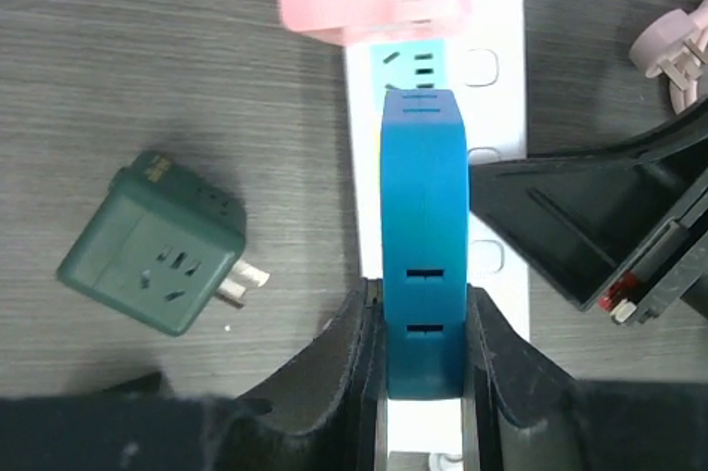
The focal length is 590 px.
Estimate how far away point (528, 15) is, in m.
0.314
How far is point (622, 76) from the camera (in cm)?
34.1
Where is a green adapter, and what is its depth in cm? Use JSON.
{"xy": [160, 249], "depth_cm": 24.1}
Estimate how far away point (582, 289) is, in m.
0.241
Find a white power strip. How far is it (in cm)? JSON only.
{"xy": [477, 63], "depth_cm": 24.8}
